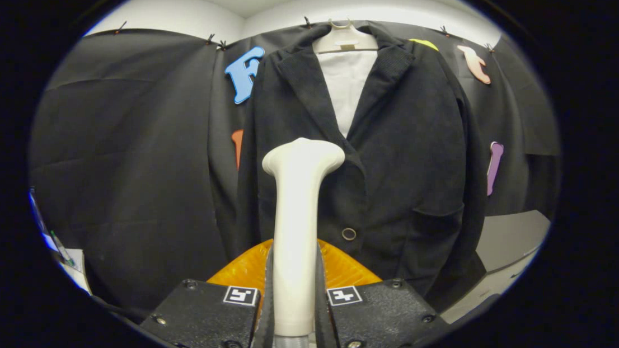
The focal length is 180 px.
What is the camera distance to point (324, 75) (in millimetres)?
264

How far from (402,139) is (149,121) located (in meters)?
0.83

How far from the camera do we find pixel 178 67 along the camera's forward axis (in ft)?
1.71

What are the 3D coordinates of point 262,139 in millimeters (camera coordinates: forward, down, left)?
(299, -69, 80)

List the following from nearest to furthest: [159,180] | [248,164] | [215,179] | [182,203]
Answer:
[248,164] < [159,180] < [182,203] < [215,179]

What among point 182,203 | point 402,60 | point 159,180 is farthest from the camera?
point 182,203

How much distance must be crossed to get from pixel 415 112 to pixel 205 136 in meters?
0.91

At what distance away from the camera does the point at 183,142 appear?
0.67m

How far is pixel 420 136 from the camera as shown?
8.58 inches

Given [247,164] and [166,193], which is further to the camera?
[166,193]

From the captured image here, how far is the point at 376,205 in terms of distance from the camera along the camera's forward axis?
237 millimetres

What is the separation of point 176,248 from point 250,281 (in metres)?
0.85

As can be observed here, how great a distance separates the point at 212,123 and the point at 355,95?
2.674 ft

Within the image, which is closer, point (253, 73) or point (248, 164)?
point (248, 164)

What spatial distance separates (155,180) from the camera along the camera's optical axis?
53.7 centimetres

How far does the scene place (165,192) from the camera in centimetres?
58.6

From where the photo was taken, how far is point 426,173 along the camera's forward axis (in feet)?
0.71

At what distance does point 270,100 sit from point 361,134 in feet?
0.57

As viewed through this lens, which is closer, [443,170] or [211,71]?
[443,170]

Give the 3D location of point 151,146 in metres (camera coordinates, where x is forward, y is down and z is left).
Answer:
(0.504, -0.122, 0.633)

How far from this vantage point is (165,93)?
0.51 metres

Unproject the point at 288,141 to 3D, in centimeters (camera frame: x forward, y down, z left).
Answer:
(27.6, -5.8, 3.2)

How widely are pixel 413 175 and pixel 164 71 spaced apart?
3.145 feet
